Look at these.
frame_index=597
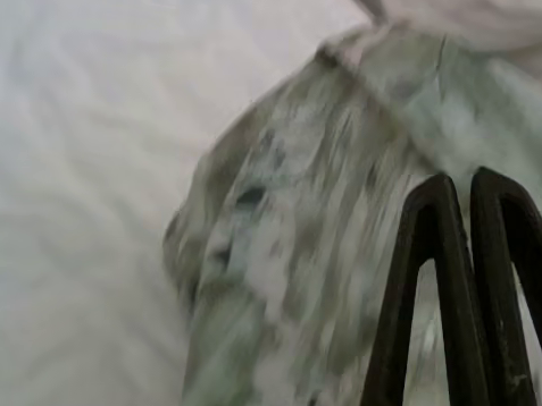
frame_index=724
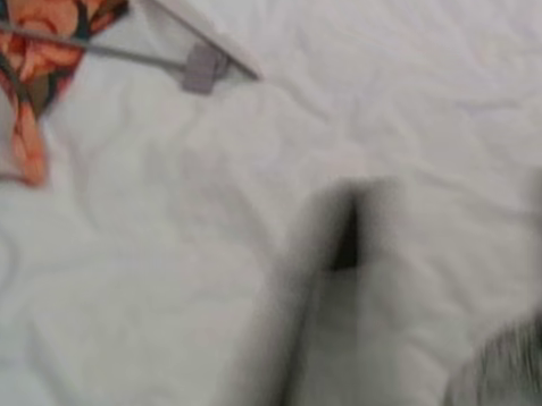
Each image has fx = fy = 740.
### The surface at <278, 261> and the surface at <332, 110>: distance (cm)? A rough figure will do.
18cm

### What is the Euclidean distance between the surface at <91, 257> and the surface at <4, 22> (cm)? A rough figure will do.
26cm

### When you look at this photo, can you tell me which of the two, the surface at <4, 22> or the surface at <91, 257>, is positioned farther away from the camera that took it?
the surface at <4, 22>

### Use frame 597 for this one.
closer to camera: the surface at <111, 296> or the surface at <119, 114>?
the surface at <111, 296>

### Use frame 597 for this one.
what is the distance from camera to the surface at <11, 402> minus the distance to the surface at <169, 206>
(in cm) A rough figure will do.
-13cm

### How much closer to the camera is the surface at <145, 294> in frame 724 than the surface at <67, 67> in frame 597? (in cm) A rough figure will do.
11cm

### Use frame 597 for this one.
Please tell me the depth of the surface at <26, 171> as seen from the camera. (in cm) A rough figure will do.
64cm

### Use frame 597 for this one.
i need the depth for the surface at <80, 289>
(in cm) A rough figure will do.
59cm

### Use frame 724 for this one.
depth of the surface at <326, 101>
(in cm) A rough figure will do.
74cm

